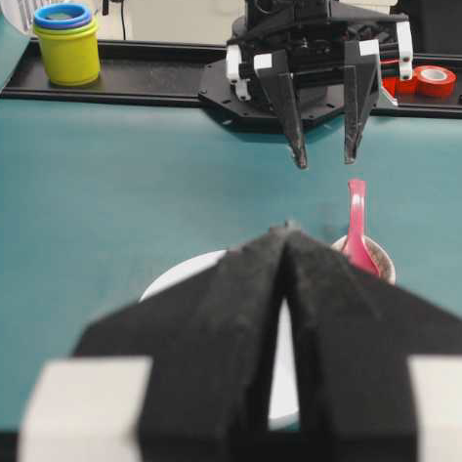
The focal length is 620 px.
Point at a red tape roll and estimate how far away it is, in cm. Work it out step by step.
Pixel: (436, 80)
Edge pixels: (417, 81), (455, 81)
Size in the image = 455 − 417 = 38 px
Real size ≈ 5.1 cm
Distance = focal length × real size ÷ size in the image = 620 × 5.1 ÷ 38 = 83.2 cm
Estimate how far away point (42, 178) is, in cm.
62.0
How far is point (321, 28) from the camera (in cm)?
46.1
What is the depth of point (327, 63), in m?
0.465
